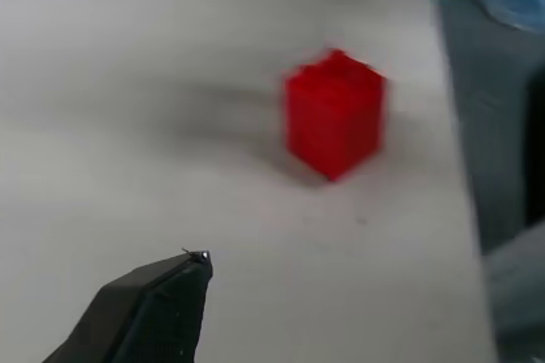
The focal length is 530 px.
**I need the width of the red cube. Measure in cm.**
3.9 centimeters, roughly.

**Report the depth value at the red cube. Measure in cm.**
The camera is 19.5 centimeters from the red cube.

